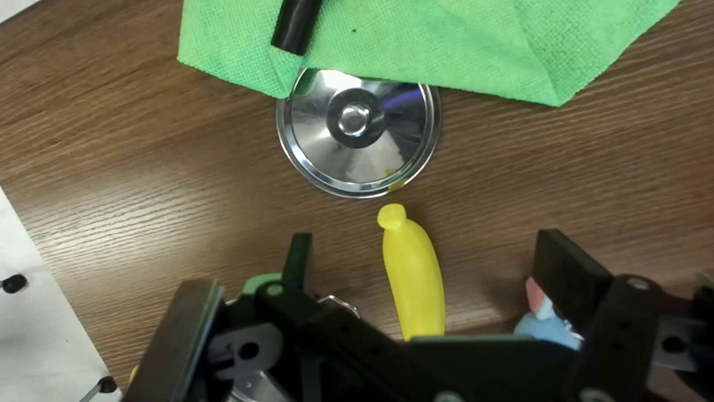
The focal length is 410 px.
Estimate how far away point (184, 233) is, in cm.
29.0
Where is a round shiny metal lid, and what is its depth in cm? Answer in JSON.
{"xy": [357, 139], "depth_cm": 24.3}
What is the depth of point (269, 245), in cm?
28.0
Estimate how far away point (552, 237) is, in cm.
15.0
